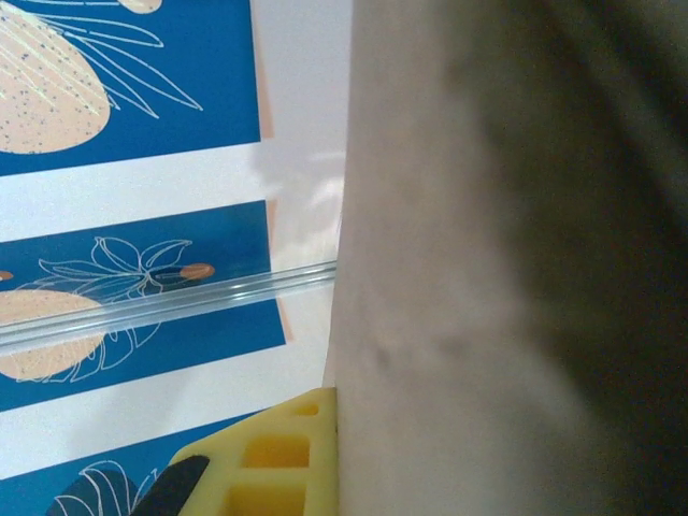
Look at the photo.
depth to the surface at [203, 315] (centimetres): 83.4
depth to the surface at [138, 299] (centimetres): 79.8
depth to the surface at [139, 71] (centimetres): 39.5
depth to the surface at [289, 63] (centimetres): 43.2
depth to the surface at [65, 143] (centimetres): 44.4
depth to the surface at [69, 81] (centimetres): 38.5
